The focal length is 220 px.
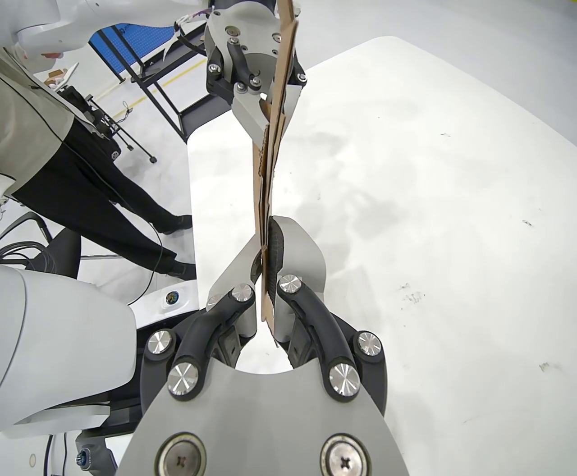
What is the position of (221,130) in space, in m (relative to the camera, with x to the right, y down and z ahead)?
(-0.137, -0.268, 0.559)

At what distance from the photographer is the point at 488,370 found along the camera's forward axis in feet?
0.619

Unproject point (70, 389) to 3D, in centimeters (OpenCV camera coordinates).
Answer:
(-26.2, 20.2, 26.9)

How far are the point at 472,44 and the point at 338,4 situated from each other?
154.7cm

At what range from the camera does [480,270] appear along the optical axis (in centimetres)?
22.8

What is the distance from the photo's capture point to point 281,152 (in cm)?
43.8

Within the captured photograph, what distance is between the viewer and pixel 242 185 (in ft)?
1.429

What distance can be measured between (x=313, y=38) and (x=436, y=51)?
3.602 ft

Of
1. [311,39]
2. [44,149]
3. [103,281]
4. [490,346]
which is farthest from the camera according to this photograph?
[311,39]

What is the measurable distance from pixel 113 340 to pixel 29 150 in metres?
0.590

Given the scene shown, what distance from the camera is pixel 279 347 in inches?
10.72

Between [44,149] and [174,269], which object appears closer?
[44,149]

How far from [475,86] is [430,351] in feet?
1.439

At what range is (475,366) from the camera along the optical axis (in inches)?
7.65

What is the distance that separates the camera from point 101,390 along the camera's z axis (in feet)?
1.021

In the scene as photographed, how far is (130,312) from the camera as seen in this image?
41.2 centimetres

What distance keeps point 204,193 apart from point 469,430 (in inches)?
20.39

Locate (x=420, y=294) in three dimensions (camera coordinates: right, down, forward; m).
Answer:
(0.170, 0.070, 0.242)

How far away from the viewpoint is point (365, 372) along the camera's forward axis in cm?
6.7

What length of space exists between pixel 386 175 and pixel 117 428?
0.966m

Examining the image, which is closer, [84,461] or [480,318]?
[480,318]

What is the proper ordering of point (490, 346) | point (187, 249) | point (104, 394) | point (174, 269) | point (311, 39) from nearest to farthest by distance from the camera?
point (490, 346) → point (104, 394) → point (174, 269) → point (187, 249) → point (311, 39)

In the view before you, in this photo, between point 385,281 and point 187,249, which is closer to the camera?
point 385,281
